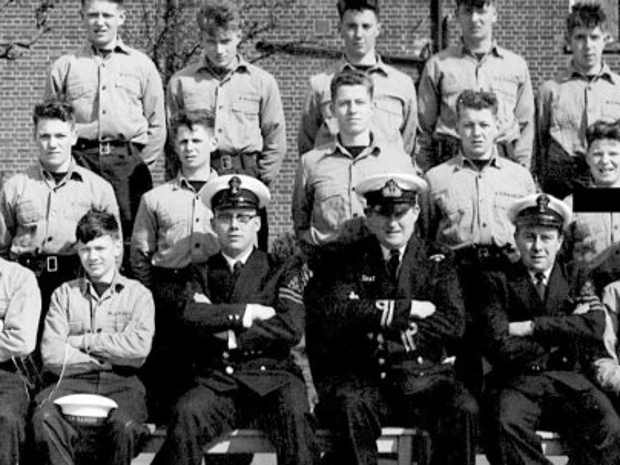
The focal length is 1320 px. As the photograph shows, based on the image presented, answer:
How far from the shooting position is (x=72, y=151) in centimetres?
811

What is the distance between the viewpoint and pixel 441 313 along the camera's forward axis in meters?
6.63

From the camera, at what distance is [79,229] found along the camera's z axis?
274 inches

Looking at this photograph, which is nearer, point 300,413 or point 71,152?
point 300,413

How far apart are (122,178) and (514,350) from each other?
2.79 meters

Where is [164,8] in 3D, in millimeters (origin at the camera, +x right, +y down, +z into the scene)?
(-2162, -3346, 19834)

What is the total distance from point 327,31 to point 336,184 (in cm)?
1323

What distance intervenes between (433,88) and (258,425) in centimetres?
265

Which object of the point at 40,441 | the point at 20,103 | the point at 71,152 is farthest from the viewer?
the point at 20,103

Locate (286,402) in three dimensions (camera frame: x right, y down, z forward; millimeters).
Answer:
(-117, 841, 6526)

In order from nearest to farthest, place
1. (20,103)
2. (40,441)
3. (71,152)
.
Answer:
(40,441) < (71,152) < (20,103)

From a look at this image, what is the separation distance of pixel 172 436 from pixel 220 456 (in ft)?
3.10

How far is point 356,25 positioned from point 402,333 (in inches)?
89.1

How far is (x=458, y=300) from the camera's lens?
21.9 ft

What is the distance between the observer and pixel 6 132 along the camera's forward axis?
66.8ft

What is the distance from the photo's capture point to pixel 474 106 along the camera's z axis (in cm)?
726

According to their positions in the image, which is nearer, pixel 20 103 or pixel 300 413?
pixel 300 413

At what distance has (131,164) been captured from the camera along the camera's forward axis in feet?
26.8

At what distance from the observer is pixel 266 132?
27.6 ft

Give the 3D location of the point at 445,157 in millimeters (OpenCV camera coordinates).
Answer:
(851, -471, 8245)

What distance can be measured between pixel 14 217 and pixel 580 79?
3.47 m

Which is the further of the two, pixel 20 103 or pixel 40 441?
pixel 20 103

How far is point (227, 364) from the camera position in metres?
6.73
